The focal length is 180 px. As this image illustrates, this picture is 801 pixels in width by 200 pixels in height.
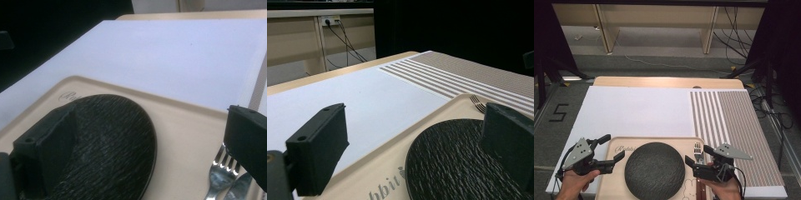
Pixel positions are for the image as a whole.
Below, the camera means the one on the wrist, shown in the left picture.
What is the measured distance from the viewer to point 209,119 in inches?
9.15

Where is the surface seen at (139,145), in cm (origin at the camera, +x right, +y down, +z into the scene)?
(0.7, 5.3, 21.2)

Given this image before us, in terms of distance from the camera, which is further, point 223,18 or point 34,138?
point 223,18

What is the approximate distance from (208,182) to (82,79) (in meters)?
0.30

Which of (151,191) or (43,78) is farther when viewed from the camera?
(43,78)

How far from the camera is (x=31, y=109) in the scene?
350 millimetres

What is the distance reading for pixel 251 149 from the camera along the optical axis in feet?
0.26

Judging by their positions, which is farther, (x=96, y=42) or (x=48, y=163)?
(x=96, y=42)

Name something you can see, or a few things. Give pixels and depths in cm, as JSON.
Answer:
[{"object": "plate", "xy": [116, 138], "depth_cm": 23.3}, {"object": "knife", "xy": [237, 187], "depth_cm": 16.9}, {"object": "fork", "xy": [220, 171], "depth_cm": 18.5}]

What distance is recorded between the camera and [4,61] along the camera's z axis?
0.66m

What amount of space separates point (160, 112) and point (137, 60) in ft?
0.55

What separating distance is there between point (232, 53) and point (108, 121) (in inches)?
9.73

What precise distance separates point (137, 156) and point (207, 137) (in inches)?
3.41

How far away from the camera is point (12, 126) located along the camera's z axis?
12.79 inches

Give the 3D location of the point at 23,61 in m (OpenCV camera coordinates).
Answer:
(-0.433, -0.153, 0.713)

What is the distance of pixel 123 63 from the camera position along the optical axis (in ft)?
1.30

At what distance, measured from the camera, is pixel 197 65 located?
32.4 centimetres

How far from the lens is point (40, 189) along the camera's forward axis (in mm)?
64
